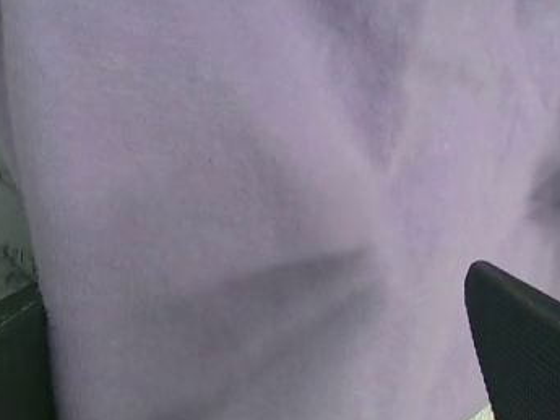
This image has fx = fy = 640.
**Question:** Along the approach vector, what's the offset from the TCP to the shirt at pixel (270, 94) in inches? Roughly is fine. Leave out the unit.
**Answer:** 1

